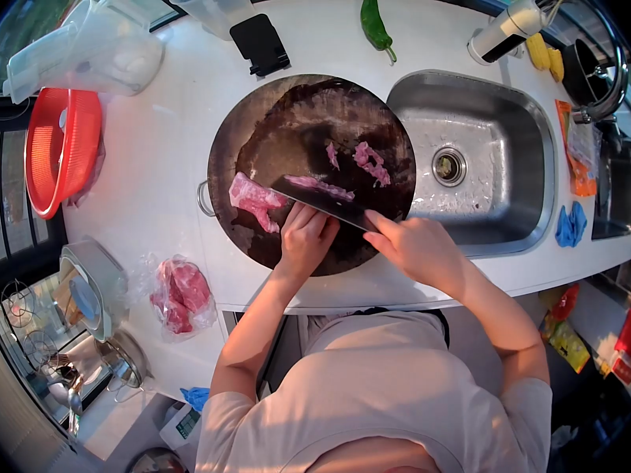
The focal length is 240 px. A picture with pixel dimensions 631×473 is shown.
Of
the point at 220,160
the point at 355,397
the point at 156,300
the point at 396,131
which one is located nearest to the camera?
the point at 355,397

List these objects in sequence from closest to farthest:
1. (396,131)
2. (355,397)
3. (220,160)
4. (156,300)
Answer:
(355,397) < (396,131) < (220,160) < (156,300)

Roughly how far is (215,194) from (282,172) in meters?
0.12

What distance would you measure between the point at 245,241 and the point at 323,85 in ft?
0.95

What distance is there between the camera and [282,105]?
0.34m

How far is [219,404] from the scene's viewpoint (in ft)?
0.78

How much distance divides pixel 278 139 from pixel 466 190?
21.20 inches

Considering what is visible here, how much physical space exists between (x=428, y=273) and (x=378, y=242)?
71 mm

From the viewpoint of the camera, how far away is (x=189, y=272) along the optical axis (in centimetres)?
45.1

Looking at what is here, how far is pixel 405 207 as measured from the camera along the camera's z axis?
1.200 feet

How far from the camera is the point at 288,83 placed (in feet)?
1.08

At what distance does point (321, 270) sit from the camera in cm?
40.9

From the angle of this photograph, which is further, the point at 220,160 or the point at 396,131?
the point at 220,160

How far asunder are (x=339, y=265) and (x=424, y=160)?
397 millimetres

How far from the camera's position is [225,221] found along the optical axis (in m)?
0.40

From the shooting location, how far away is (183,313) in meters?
0.48

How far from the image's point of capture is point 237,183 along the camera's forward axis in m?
0.36

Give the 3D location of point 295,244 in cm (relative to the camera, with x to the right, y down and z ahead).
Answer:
(-2.7, 1.2, 33.0)

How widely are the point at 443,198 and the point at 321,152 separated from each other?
1.385 feet

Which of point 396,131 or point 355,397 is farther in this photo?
point 396,131

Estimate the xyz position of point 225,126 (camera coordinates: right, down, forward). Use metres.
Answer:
(-0.149, -0.184, 0.356)

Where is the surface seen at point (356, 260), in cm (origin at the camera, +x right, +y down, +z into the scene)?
(6.7, 3.9, 39.4)
